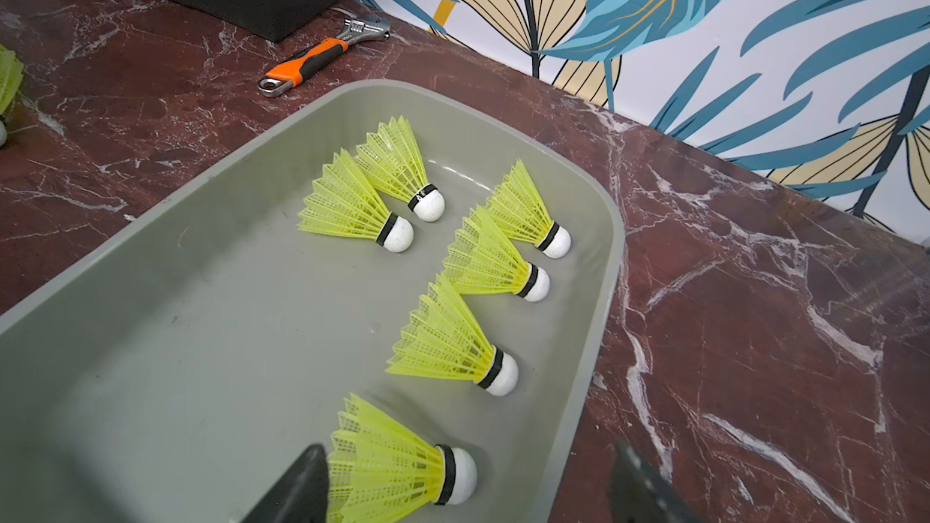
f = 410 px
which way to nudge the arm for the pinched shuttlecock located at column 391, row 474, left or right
Left.
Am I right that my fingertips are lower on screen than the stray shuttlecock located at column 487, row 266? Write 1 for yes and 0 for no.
1.
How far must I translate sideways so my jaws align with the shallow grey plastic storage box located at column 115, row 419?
19.3 cm left.
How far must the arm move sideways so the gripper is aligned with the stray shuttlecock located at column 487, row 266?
1.1 cm right.
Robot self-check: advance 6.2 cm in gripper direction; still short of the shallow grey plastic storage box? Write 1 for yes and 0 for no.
1
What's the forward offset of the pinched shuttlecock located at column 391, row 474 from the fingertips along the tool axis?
About 6.1 cm.
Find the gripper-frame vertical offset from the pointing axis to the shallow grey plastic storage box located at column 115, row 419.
9.5 cm down.
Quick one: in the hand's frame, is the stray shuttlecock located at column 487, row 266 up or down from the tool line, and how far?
5.4 cm down.
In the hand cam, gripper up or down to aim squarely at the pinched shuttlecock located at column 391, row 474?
Down.
